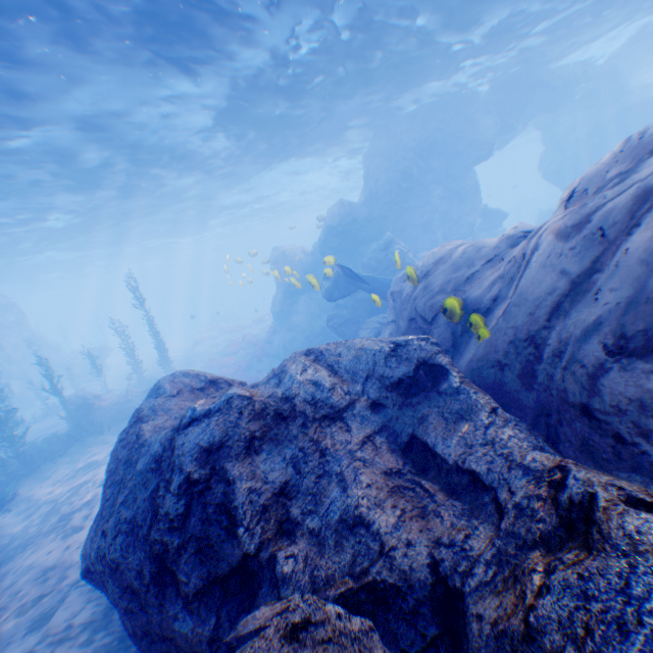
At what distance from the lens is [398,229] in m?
24.1

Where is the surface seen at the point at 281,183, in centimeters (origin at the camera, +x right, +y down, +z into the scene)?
(-435, -1373, 3128)

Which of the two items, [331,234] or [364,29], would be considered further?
[331,234]

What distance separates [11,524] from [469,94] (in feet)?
104

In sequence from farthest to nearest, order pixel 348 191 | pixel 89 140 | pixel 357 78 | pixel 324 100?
pixel 348 191 → pixel 324 100 → pixel 357 78 → pixel 89 140

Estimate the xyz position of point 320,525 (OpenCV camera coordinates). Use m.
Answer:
(-0.05, 1.80, 2.94)

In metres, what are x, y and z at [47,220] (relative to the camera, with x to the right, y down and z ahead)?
(-19.47, -7.37, 22.78)

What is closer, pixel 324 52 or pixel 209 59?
pixel 209 59

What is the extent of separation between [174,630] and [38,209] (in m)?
26.2

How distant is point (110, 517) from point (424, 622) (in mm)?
3322

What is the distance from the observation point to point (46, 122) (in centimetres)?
1247

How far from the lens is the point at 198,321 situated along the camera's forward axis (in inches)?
2466

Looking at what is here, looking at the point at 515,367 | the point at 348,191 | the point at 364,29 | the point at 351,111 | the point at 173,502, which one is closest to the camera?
the point at 173,502

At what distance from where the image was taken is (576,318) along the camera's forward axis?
10.8 ft

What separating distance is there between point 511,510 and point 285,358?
12.3ft

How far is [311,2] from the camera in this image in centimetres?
1049

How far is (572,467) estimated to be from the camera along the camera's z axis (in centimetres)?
222

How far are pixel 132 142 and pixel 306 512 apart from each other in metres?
18.9

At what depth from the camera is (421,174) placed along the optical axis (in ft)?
76.8

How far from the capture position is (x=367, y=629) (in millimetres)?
1910

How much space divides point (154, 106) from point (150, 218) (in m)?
19.0

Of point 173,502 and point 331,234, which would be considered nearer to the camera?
point 173,502

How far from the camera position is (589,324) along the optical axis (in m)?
3.13
